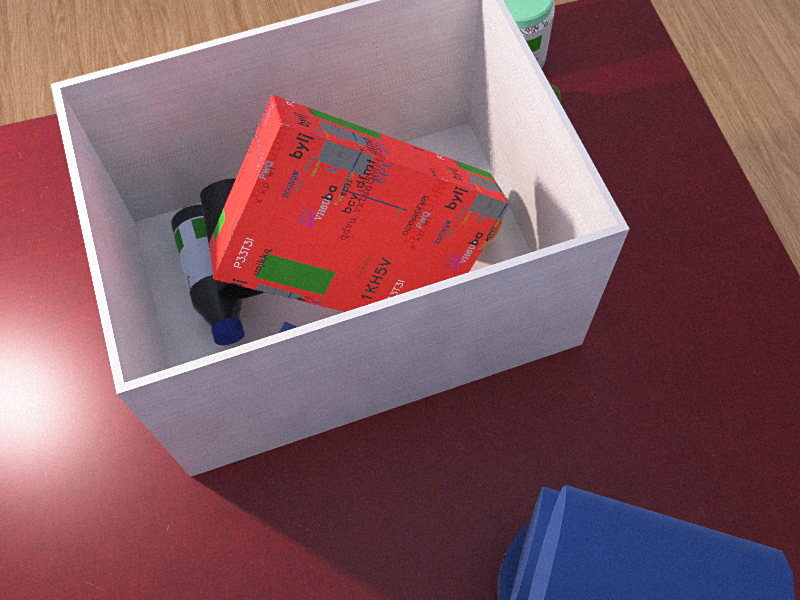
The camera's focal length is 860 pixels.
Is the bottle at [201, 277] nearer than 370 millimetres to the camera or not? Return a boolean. false
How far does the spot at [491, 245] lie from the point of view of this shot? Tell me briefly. The depth is 912 millimetres.
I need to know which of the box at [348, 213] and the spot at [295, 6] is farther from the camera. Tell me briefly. the spot at [295, 6]
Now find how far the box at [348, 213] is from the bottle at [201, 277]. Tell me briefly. They're about 193 millimetres apart.
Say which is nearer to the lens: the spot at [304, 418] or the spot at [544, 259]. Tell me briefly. The spot at [544, 259].
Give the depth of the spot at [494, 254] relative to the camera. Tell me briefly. 907 millimetres, roughly.
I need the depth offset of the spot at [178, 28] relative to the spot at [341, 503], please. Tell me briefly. Close to 1081 millimetres.
